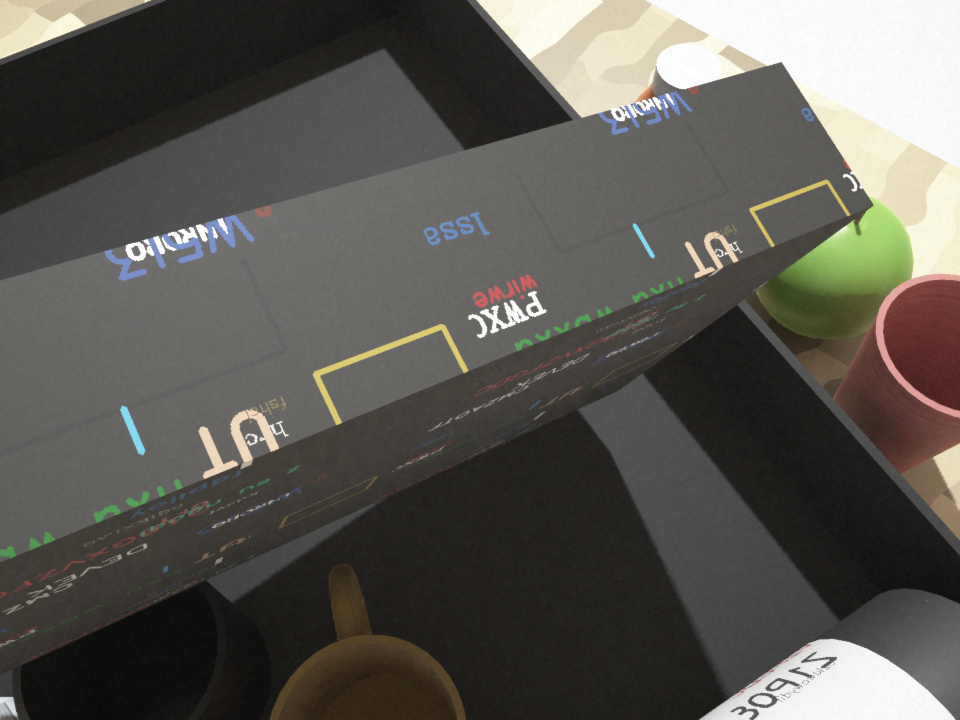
Tell me how far into the scene the mug at 366,671 sits, measured from the camera.
A. 369 mm B. 559 mm
A.
Guess how far the cup at 920,361 is from the lens.
A. 920 mm B. 421 mm
B.
In this image, which is closer: the surface at 693,400 or the surface at 508,22?
A. the surface at 508,22 B. the surface at 693,400
B.
Give me the depth of the surface at 574,616.
A. 40 mm B. 185 mm C. 399 mm D. 86 mm
C.
What's the camera depth reading for the surface at 487,86?
A. 975 mm B. 3481 mm C. 1842 mm D. 516 mm
D.
